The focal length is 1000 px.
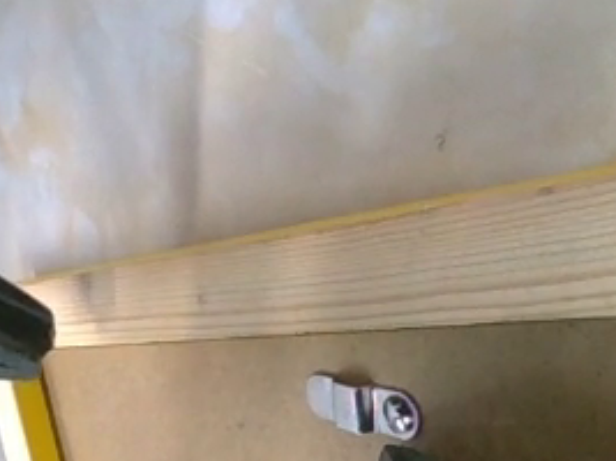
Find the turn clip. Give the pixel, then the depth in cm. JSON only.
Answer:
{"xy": [358, 404], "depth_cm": 15.4}

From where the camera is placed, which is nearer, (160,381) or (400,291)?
(400,291)

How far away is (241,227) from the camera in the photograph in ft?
0.608

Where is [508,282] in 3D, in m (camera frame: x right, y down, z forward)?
(0.023, 0.006, 0.119)

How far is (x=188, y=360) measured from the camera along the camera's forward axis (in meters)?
0.188

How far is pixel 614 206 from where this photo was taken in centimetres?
10.8

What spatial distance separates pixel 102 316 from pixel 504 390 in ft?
0.282

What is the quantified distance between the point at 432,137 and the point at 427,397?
0.123 feet

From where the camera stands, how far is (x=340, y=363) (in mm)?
157

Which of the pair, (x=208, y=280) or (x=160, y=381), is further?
(x=160, y=381)

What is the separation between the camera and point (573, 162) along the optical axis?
133 millimetres

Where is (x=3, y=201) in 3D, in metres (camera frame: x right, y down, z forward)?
(-0.080, -0.008, 0.256)

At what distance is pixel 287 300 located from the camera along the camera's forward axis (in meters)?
0.149

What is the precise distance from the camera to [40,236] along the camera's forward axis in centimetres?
24.5

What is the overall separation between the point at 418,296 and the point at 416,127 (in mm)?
31

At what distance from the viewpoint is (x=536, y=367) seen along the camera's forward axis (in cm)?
13.1

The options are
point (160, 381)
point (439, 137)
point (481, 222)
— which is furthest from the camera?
point (160, 381)
